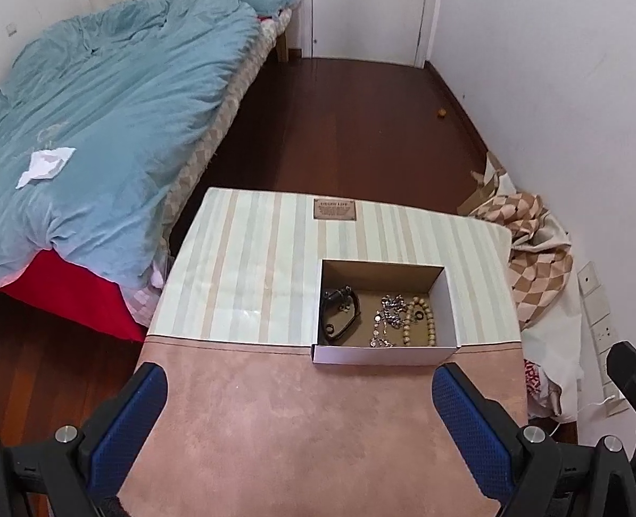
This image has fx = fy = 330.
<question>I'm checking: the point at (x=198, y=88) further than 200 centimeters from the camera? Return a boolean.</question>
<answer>False</answer>
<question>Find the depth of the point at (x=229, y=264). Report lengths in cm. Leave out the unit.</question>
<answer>50.0</answer>
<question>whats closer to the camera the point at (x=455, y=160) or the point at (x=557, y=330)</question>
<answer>point at (x=557, y=330)</answer>
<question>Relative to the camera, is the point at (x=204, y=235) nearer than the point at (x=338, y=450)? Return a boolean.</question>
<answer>False</answer>
